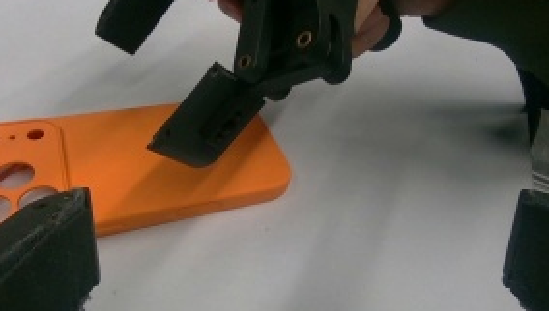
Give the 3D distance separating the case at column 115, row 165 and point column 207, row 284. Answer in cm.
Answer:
7.3 cm
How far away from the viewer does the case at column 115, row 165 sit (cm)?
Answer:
19.8 cm
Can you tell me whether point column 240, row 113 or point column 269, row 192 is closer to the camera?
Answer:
point column 240, row 113
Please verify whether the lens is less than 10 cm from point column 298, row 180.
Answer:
no
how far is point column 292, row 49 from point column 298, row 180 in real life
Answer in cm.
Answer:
10.9 cm
